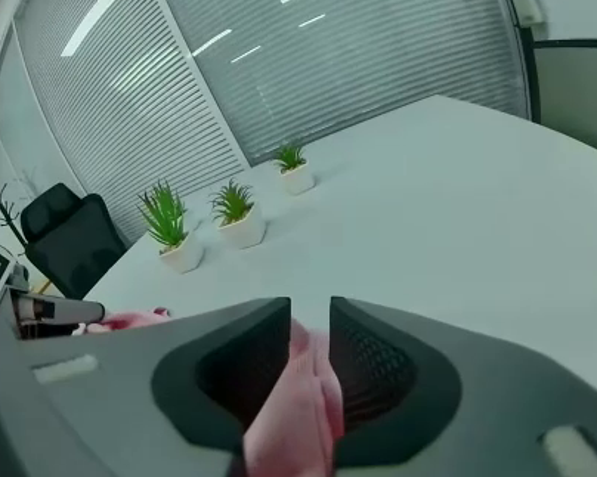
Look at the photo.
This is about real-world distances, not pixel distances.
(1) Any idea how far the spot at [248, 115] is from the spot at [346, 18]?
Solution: Estimated: 45.6 cm.
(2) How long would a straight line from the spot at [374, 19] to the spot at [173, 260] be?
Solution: Close to 79.9 cm.
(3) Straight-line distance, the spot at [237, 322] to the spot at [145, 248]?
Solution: My estimate is 61.4 cm.
